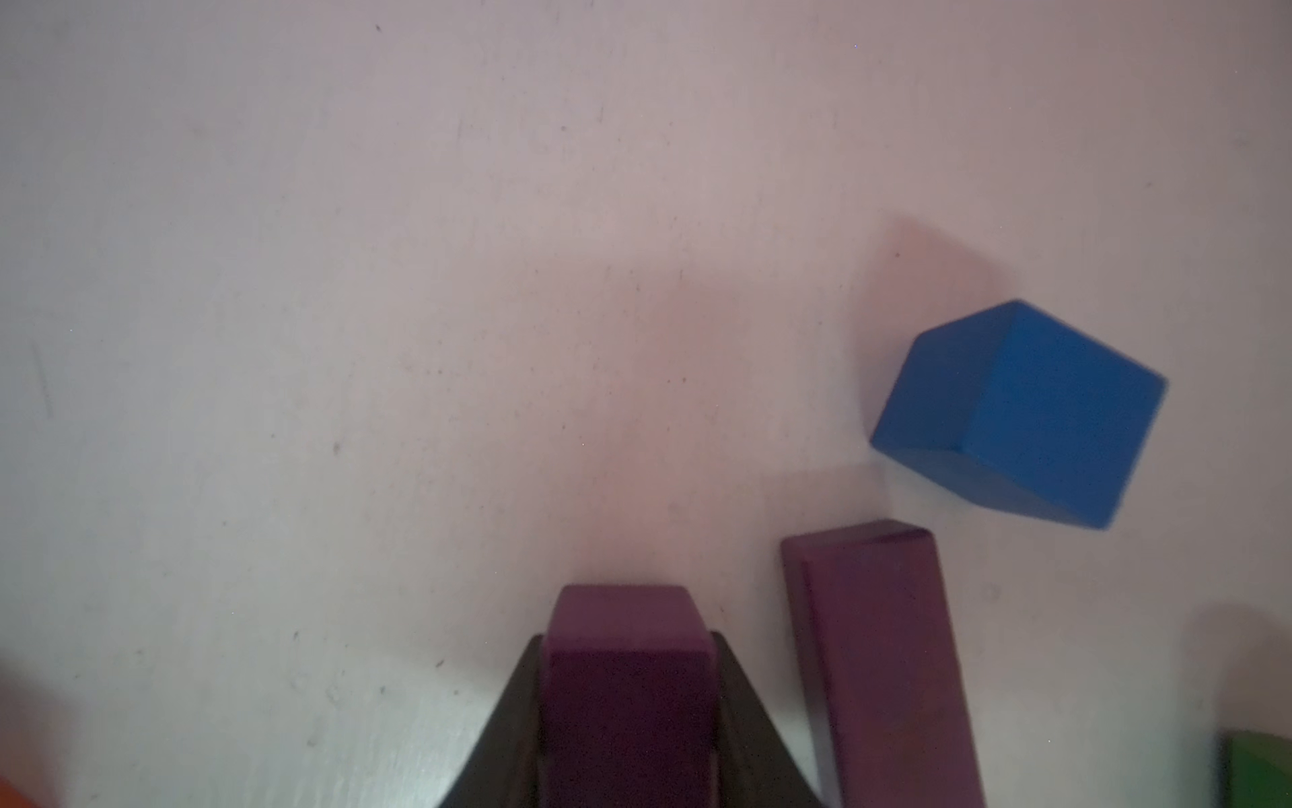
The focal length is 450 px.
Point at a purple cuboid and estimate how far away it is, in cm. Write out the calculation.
Position in the image: (630, 658)
Opposite edges: (541, 696), (716, 696)
Apparent size = 716 − 541 = 175 px
Real size ≈ 2.8 cm
Depth = focal length × real size / apparent size = 450 × 2.8 / 175 = 7.2 cm
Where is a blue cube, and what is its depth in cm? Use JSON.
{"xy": [1020, 411], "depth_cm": 8.2}
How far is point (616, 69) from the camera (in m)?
0.116
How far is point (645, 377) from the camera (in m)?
0.112
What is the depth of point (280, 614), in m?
0.107
